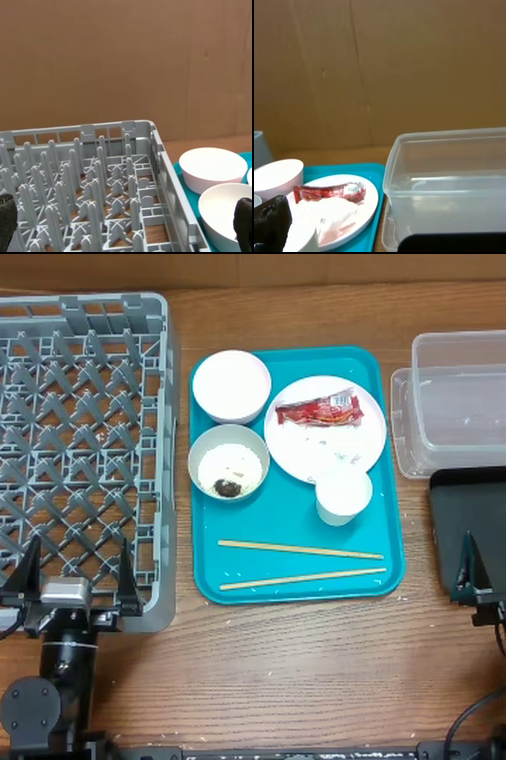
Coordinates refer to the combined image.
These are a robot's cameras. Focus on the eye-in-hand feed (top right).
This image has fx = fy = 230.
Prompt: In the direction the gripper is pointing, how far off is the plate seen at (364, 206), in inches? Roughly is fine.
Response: 9 in in the pointing direction.

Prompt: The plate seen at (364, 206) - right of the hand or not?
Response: No.

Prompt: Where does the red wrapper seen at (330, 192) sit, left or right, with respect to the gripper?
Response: Left, that's it.

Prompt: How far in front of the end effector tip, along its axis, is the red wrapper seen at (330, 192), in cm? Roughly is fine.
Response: 27 cm more.

